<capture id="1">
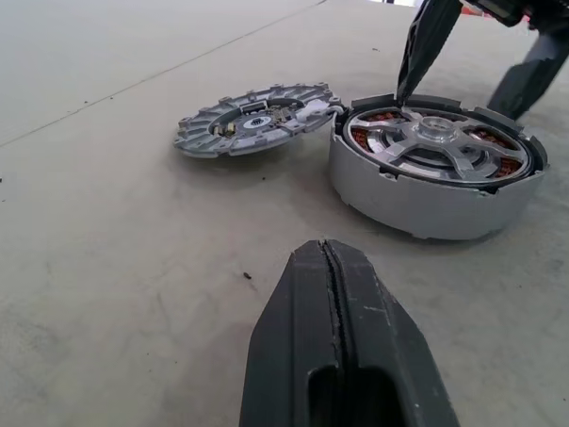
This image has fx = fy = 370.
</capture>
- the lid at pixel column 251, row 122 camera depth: 20.2 cm
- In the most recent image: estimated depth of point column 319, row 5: 51.6 cm
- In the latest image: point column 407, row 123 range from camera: 18.3 cm
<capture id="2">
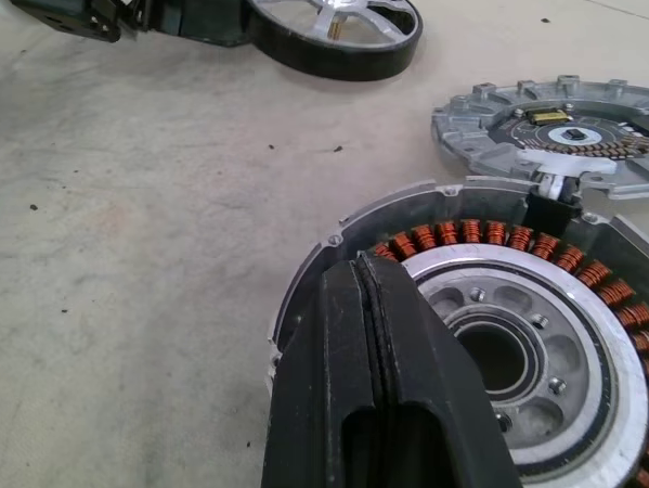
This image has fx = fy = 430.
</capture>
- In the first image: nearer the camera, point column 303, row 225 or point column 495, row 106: Point column 303, row 225
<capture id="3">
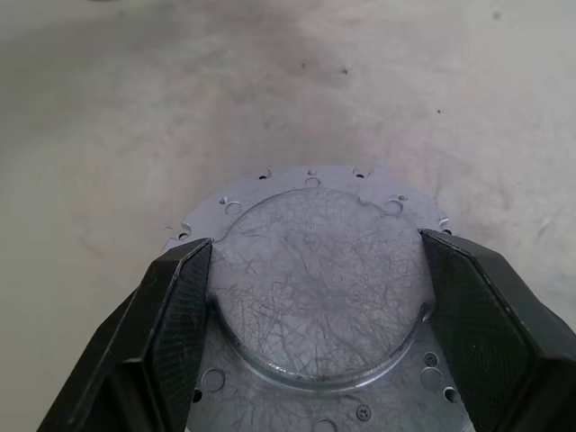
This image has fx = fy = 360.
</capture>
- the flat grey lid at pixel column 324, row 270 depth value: 9.5 cm
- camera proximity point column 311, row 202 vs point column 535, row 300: Point column 535, row 300
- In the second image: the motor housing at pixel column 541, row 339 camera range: 9.7 cm
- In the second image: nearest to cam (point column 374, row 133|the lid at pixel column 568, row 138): The lid at pixel column 568, row 138
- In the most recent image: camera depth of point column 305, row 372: 8.0 cm
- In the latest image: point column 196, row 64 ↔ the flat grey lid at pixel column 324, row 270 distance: 16.0 cm
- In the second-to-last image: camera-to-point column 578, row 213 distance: 11.6 cm
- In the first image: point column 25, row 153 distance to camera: 20.4 cm
